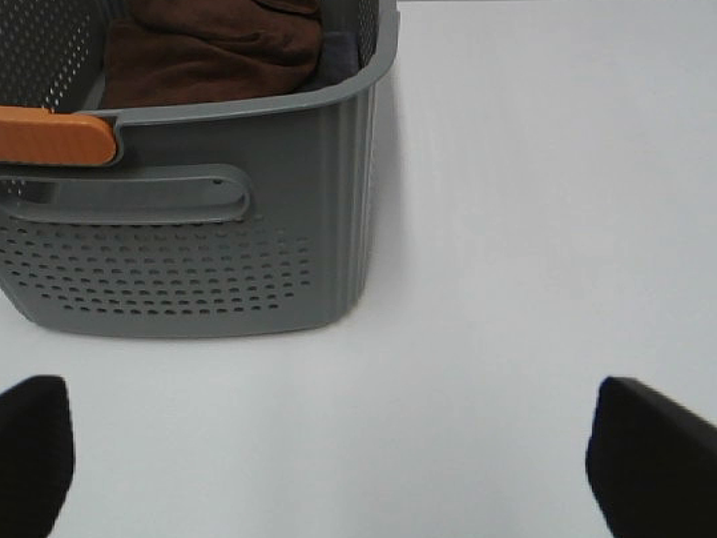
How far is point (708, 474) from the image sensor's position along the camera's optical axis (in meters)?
0.091

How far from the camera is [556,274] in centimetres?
43.8

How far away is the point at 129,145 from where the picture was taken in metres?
0.267

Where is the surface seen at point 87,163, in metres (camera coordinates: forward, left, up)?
(0.263, 0.110, 0.043)

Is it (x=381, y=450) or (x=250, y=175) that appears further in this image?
(x=381, y=450)

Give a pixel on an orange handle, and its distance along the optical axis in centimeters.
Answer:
(11, 133), 25.3 centimeters

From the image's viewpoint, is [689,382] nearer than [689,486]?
No

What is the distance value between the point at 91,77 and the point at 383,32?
0.341 metres

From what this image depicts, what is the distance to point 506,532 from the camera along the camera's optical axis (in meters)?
0.341

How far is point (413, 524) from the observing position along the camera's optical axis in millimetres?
344

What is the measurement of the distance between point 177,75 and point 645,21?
422 mm

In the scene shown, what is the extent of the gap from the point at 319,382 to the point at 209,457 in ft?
0.245

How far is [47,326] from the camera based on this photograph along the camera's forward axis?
1.331 feet

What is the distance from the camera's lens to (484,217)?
46.8 centimetres

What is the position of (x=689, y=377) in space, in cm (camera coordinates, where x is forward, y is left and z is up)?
(39.4, -19.2, -6.3)

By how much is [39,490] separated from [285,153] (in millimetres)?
188

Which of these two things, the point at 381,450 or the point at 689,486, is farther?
the point at 381,450

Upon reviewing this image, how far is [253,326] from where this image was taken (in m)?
0.395

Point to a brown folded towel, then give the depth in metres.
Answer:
[210, 39], 0.502 metres
